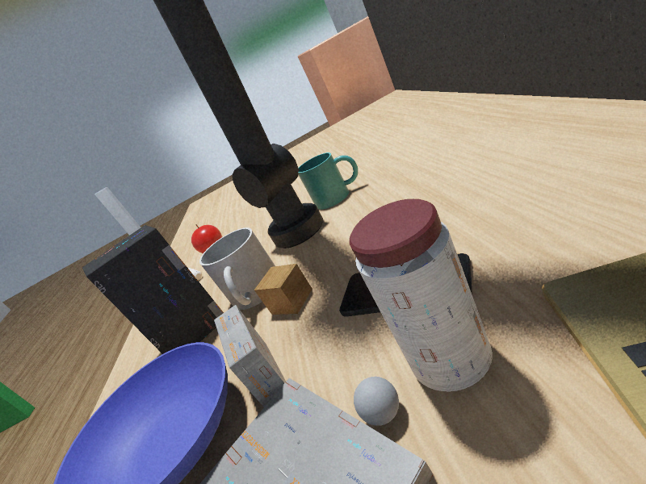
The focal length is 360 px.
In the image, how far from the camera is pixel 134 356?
1.883 ft

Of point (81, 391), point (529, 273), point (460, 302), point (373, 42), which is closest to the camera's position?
point (460, 302)

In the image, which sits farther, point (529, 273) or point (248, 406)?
point (248, 406)

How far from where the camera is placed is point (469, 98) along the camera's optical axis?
0.86 metres

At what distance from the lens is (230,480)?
0.953ft

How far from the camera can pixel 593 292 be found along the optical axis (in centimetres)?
28.5

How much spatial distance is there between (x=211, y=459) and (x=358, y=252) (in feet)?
0.84

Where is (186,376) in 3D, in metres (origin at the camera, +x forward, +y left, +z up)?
(0.432, 0.162, -0.160)

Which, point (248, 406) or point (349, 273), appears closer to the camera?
point (248, 406)

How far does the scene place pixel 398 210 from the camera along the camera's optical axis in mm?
253

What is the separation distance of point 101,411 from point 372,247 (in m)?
0.38

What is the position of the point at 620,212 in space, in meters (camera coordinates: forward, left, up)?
(0.356, -0.293, 0.029)

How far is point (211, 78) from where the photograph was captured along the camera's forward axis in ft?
1.67

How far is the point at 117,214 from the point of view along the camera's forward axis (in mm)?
2314

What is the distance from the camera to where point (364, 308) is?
401 mm

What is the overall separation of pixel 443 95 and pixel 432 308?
0.90 m

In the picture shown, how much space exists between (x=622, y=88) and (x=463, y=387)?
52.7cm
